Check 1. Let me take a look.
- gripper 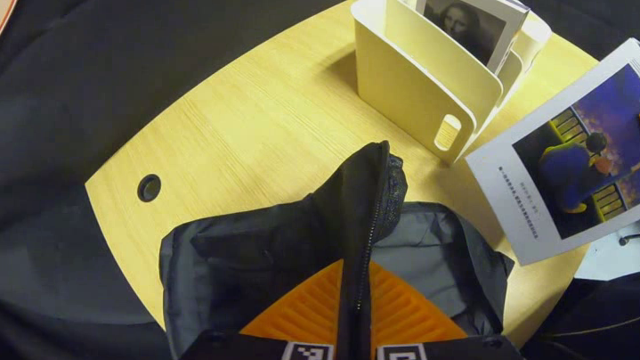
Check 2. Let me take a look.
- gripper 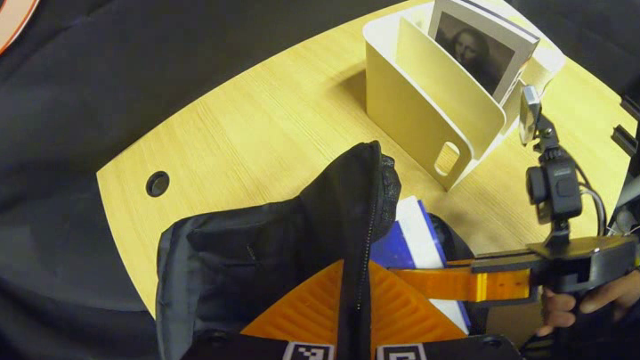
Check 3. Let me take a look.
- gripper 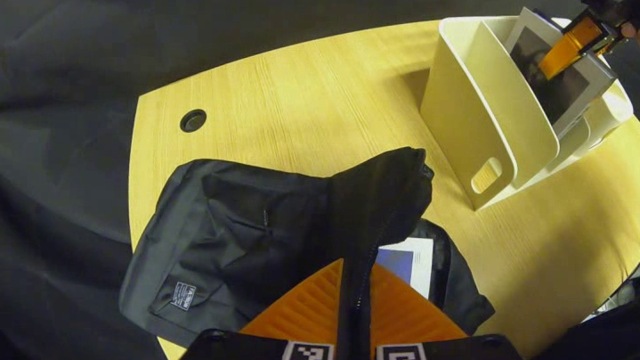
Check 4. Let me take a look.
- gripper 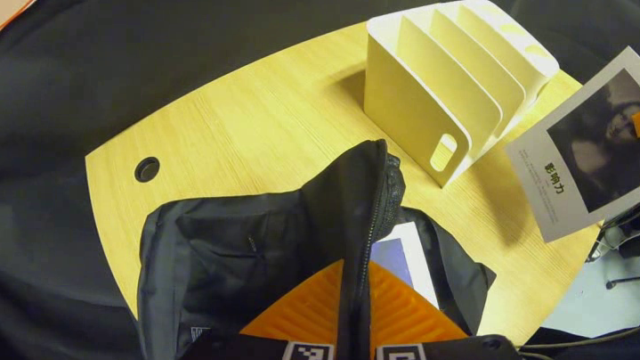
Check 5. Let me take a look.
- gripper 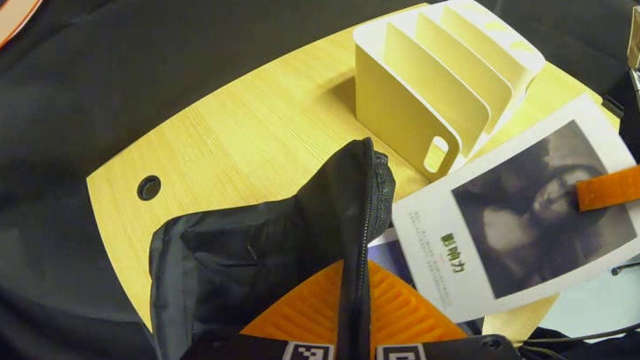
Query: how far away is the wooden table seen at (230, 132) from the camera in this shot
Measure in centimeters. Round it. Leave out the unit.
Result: 51
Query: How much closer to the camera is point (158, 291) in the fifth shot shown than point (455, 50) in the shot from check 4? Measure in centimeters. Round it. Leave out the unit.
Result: 10
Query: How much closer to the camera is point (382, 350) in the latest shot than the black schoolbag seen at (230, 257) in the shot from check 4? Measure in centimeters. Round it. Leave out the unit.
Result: 27
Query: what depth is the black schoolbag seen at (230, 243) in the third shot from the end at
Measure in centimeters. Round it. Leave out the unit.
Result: 35
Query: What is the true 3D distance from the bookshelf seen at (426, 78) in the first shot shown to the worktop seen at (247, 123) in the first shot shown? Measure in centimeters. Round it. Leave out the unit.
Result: 31
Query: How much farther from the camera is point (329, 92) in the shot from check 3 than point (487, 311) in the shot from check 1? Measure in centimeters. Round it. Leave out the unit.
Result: 19
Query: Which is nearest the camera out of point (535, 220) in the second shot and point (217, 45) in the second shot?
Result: point (535, 220) in the second shot
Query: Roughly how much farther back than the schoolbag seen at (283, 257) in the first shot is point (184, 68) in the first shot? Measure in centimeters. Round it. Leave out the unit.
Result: 12
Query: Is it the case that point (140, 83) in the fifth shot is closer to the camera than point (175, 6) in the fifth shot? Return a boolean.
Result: False
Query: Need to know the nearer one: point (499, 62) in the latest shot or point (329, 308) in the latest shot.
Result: point (329, 308) in the latest shot
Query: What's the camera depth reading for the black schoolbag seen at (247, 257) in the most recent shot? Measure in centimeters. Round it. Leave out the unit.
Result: 35
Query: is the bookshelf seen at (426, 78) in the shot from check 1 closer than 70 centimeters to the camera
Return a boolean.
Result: True
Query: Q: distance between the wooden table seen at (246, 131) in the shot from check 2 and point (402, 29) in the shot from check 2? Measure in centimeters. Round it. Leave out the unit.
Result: 34
